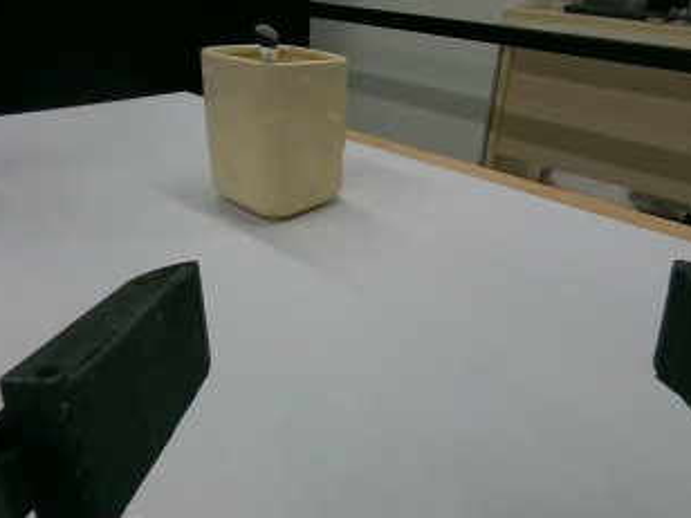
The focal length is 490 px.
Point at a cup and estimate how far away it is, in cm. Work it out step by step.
Position in the image: (277, 126)
Opposite edges: (207, 122), (346, 122)
Size in pixels = 346 - 207 = 139 px
Real size ≈ 9.8 cm
Distance from the camera = focal length * real size / size in pixels = 490 * 9.8 / 139 = 34.5 cm
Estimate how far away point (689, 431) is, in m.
0.205
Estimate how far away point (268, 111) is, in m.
0.309
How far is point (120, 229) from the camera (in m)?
0.324
